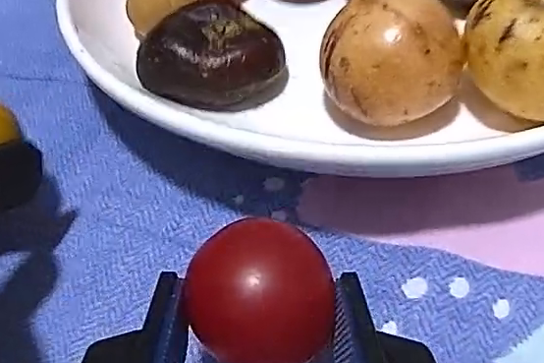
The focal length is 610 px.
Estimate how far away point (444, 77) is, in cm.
16.4
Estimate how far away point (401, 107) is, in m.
0.166
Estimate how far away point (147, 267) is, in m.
0.174
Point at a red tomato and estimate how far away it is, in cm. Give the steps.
Position in the image: (259, 293)
Edges: (200, 342), (323, 254)
Span in pixels = √((323 − 200)² + (342 − 254)²) = 151 px
Physical span ≈ 3.0 cm
Depth = focal length × physical span / span in pixels = 610 × 3.0 / 151 = 12.1 cm
